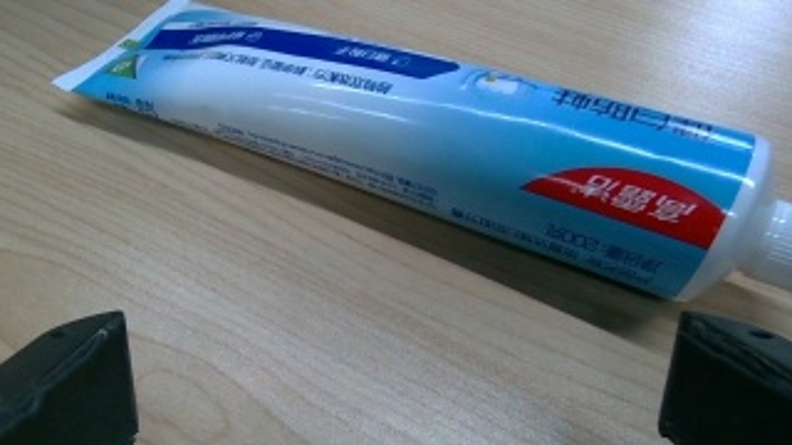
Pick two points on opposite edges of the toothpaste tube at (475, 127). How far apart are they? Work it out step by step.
Actual span ≈ 3.5 cm
Opposite edges: (451, 219), (490, 70)
Span in the image = √((490 − 451)² + (219 − 70)²) = 154 px
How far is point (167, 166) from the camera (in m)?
0.162
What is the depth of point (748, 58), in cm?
17.7
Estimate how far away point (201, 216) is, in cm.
15.1
